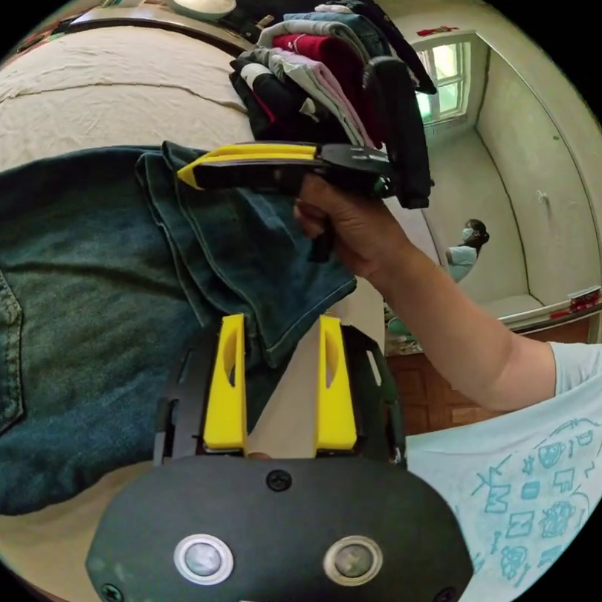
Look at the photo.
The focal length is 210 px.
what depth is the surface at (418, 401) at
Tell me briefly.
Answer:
Roughly 129.7 centimetres from the viewpoint.
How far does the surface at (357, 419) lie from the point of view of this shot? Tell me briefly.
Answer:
It's roughly 6.7 centimetres from the lens.
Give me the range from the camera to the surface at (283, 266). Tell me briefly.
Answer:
25.4 centimetres or so.
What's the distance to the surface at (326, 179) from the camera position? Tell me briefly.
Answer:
Its depth is about 15.0 centimetres.
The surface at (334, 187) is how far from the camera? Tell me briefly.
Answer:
The surface at (334, 187) sits about 15.3 centimetres away.
